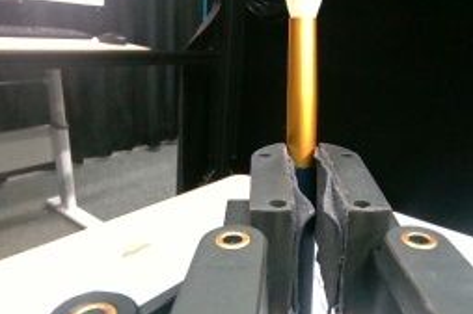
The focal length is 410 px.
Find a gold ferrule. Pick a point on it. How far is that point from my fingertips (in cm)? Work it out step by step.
Where the fingertips would meet: at (291, 181), depth ≈ 10.8 cm
Gold ferrule: at (302, 49), depth ≈ 10.7 cm
Forward = object depth − fingertip depth = 10.7 − 10.8 = -0.1 cm
Right of the fingertips ≈ 0.3 cm
Down from the fingertips ≈ -3.5 cm
Total distance = √(forward² + right² + down²) = √((-0.1)² + 0.3² + (-3.5)²) = 3.5 cm
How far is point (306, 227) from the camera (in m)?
0.10
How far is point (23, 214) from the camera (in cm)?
174.9
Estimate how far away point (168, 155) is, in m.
2.66
